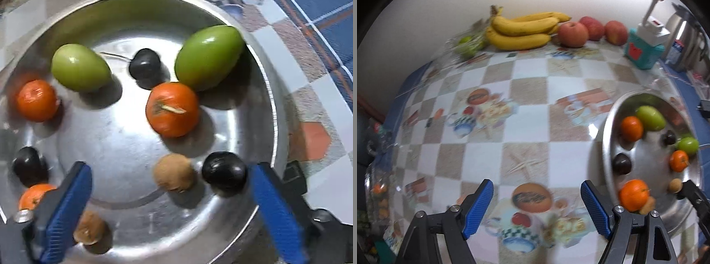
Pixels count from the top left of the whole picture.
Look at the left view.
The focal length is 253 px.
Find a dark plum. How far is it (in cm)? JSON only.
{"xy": [224, 172], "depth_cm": 14.5}
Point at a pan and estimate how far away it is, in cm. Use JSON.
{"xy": [270, 71], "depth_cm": 15.2}
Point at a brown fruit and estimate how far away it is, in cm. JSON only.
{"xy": [89, 230], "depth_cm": 14.8}
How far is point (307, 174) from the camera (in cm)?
15.2
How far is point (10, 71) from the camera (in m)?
0.199
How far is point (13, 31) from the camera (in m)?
0.266
